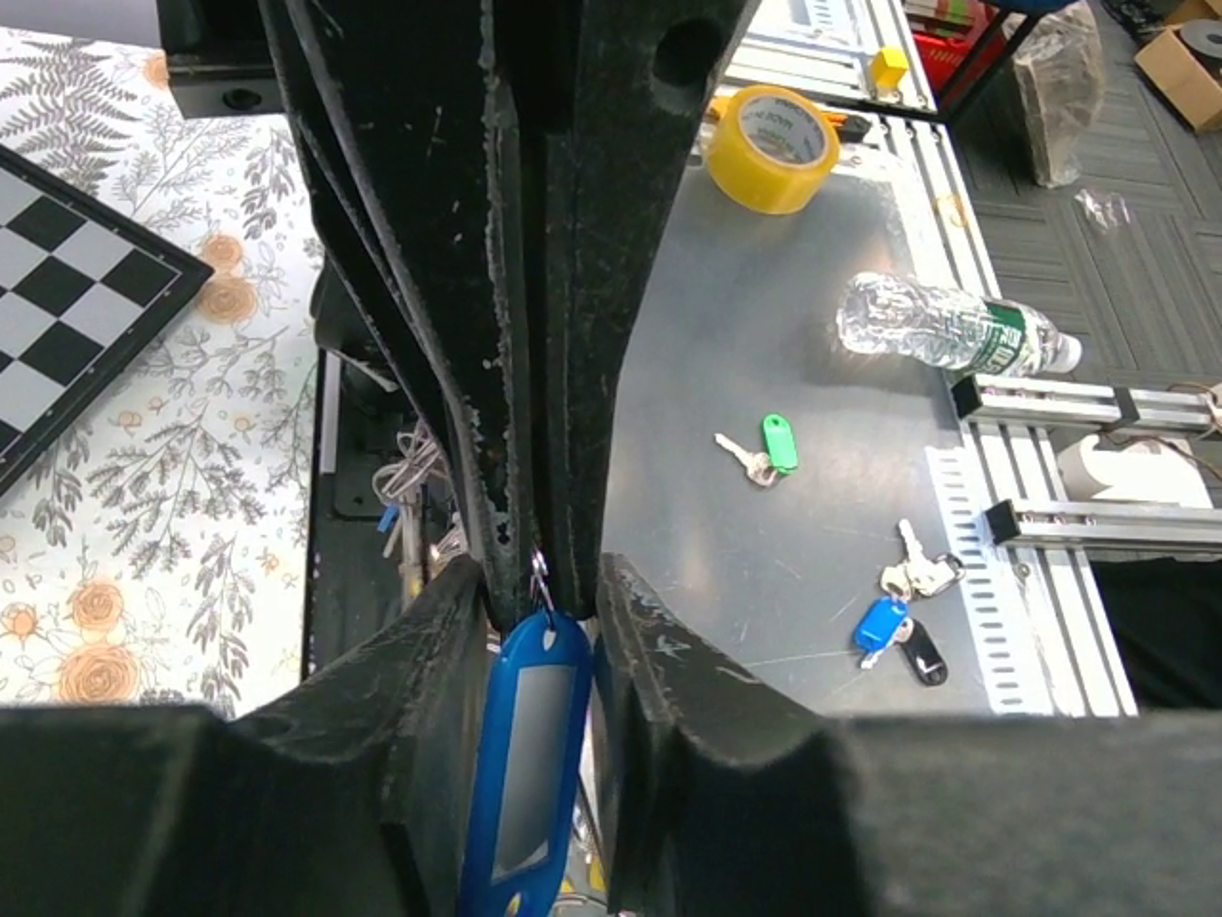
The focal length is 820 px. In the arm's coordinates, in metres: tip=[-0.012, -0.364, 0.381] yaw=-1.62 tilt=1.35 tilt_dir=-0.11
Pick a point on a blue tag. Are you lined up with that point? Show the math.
Blue tag: pixel (527, 763)
Spot straight below the gripper: (545, 570)
Error right in the picture ≈ -0.007 m
Error up in the picture ≈ -0.036 m
Picture right, in the arm's axes = (cos(yaw), sin(yaw)) = (cos(-1.62), sin(-1.62)) = (-0.049, -0.999)
Picture up, in the arm's axes = (-sin(yaw), cos(yaw)) = (0.999, -0.049)
Move = error right × picture right + error up × picture up = -0.007 × (-0.049, -0.999) + (-0.036) × (0.999, -0.049) = (-0.036, 0.009) m
New position = tip + move = (-0.012, -0.364) + (-0.036, 0.009) = (-0.048, -0.355) m
Length of the move = √((-0.036)² + 0.009²) = 0.037 m
Lined up (within 0.02 m)? 0.037 ≥ 0.02, so no
